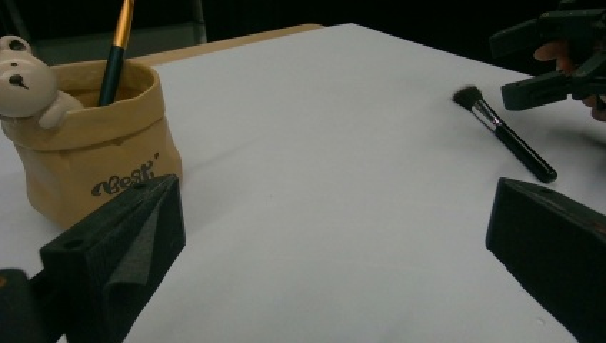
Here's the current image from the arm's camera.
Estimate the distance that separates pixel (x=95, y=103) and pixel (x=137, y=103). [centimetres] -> 6.3 cm
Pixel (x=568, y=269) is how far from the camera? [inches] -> 2.7 in
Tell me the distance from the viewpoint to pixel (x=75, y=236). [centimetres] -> 5.8 cm
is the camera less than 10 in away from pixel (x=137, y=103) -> Yep
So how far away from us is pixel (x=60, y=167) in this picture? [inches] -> 6.0 in
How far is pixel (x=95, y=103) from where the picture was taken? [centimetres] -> 20.1 cm
